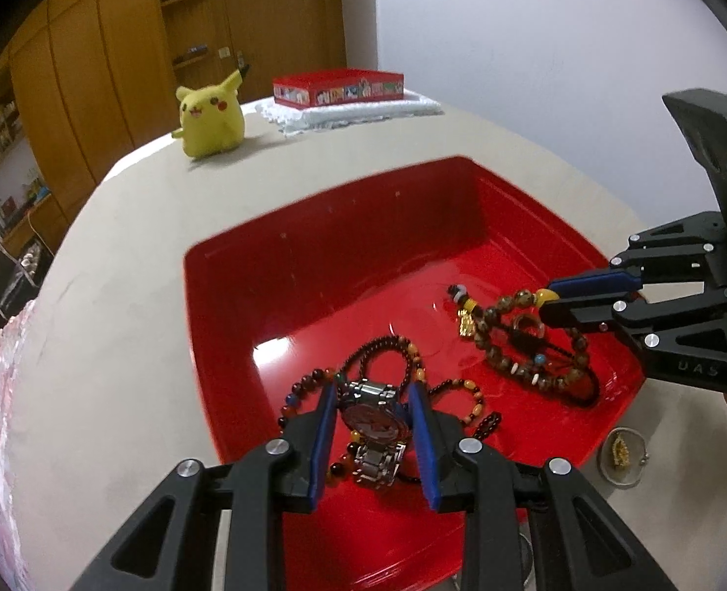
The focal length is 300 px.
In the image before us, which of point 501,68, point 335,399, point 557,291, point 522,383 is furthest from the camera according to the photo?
point 501,68

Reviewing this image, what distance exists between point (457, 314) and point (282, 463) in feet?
0.573

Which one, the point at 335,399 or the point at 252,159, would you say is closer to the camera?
the point at 335,399

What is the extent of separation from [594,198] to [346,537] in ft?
1.657

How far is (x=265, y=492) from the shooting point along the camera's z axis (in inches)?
2.22

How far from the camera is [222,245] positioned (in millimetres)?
197

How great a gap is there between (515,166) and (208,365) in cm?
46.4

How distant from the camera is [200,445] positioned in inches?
6.30

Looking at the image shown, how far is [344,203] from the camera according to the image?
0.229m

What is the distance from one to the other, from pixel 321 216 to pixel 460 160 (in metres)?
0.135

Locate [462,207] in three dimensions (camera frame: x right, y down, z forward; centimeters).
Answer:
(9.4, -8.5, 26.9)

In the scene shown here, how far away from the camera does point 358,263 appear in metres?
0.252

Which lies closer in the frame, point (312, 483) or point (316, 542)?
point (312, 483)

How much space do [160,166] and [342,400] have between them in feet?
2.249

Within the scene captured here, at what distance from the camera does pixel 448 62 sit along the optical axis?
45.01 inches

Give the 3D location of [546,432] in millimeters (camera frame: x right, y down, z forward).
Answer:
(118, 87, 153)

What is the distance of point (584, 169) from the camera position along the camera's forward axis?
0.801 m

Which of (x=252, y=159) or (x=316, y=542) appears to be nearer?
(x=316, y=542)

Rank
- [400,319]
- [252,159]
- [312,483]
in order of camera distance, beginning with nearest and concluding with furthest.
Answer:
[312,483] < [400,319] < [252,159]

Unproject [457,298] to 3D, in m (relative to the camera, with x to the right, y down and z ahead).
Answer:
(0.069, 0.002, 0.212)

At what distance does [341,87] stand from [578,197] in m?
0.486

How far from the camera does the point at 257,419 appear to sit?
0.168 m

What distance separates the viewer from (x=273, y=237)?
215 mm
